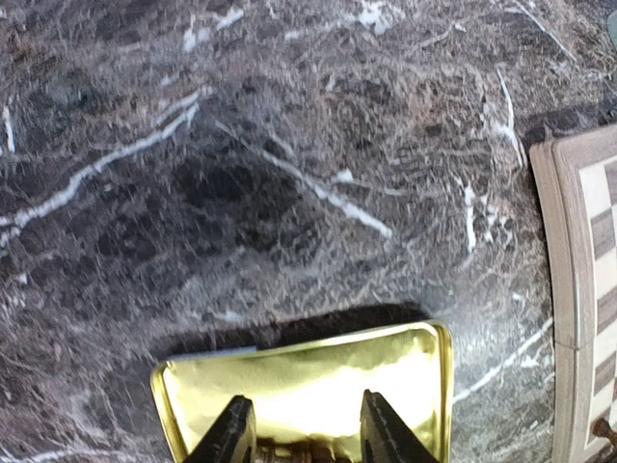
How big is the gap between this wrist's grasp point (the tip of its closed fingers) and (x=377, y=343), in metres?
0.10

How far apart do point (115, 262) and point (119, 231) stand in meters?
0.02

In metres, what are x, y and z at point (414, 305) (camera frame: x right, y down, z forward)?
(0.067, 0.042, 0.183)

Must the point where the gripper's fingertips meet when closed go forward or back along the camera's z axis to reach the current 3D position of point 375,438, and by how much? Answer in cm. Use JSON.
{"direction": "back", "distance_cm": 2.0}

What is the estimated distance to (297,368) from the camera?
178mm

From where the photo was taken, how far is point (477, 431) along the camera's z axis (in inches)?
7.39

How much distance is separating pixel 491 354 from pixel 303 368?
127 mm

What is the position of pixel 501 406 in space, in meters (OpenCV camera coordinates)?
(0.148, 0.127, 0.188)

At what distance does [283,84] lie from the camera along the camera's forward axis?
0.18m

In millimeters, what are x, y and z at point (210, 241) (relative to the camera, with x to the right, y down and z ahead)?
(-49, 5, 176)

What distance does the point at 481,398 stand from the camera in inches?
7.37

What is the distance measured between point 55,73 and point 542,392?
0.43 meters

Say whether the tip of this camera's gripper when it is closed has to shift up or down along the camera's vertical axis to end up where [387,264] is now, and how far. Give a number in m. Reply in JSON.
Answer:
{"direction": "up", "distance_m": 0.036}

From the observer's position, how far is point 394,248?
182mm

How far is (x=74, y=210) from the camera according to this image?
17.1cm

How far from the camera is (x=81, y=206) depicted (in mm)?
171

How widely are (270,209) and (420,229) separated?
0.09 meters

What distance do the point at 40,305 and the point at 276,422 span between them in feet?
0.56

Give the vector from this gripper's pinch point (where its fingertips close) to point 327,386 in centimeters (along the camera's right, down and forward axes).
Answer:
(1.3, 3.6, 8.7)

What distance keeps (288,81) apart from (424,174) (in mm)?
95

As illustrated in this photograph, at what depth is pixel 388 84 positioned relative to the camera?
0.592 feet

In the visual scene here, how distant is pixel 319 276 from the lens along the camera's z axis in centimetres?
18.0
